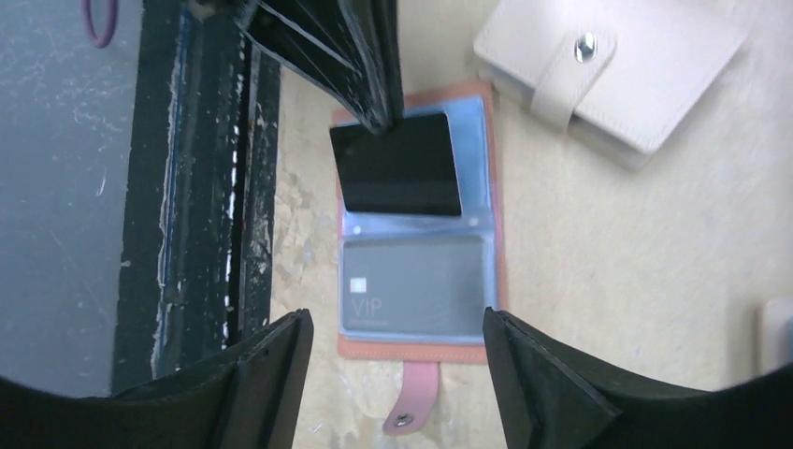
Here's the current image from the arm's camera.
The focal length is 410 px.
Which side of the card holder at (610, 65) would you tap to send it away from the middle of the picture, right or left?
left
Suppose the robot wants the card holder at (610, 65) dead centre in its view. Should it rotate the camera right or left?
right
